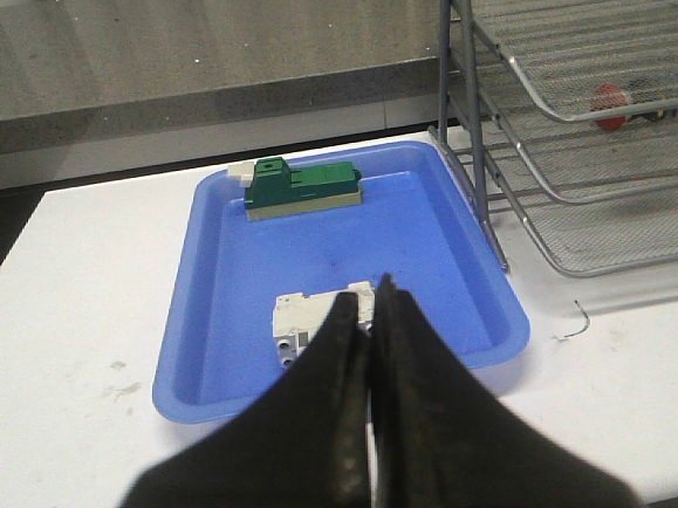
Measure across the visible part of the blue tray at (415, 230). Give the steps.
Real span ≈ 25.8 cm
Opposite edges: (171, 304), (486, 242)
Apparent span = √((486 - 171)² + (304 - 242)²) = 321 px
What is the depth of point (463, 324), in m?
0.441
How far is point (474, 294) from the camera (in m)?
0.458
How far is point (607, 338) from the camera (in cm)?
41.9
